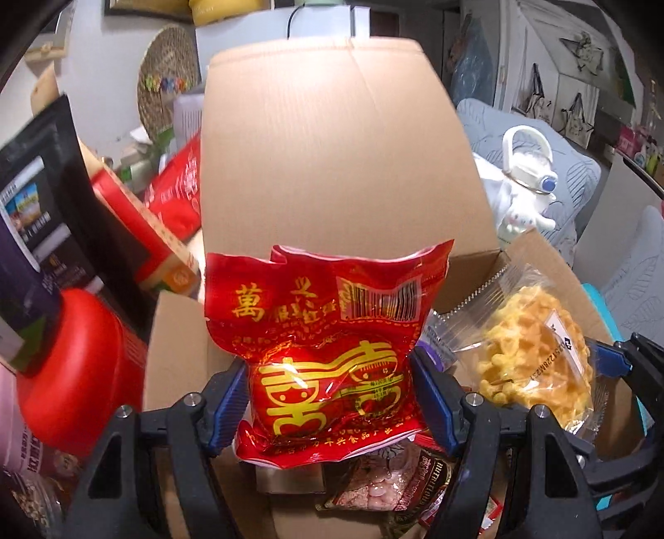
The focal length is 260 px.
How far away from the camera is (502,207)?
0.839ft

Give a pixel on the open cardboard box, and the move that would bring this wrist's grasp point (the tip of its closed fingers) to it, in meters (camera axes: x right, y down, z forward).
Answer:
(332, 145), offset (0.001, -0.133, 0.035)

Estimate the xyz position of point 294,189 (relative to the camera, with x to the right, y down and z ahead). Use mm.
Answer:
(-24, -61, 162)

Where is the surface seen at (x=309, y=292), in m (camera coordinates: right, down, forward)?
(-0.007, 0.004, 0.083)

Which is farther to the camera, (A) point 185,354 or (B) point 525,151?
(B) point 525,151

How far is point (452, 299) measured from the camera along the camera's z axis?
0.730ft

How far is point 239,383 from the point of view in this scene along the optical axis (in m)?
0.084

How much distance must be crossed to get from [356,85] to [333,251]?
151 millimetres

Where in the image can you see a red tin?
(79, 365)

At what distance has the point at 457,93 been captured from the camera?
1.307 metres

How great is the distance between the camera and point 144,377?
0.108 metres

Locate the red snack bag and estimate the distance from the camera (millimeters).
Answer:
(327, 331), 89 millimeters

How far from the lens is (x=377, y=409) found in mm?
86

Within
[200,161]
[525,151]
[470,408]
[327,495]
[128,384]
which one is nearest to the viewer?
[470,408]

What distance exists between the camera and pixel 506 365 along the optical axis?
85 mm

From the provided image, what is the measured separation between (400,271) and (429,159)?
0.147m

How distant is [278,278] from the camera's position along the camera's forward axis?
0.081 m

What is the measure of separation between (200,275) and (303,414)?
15.4 cm

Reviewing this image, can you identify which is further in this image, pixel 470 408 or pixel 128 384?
pixel 128 384

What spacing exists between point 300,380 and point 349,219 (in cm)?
11.5
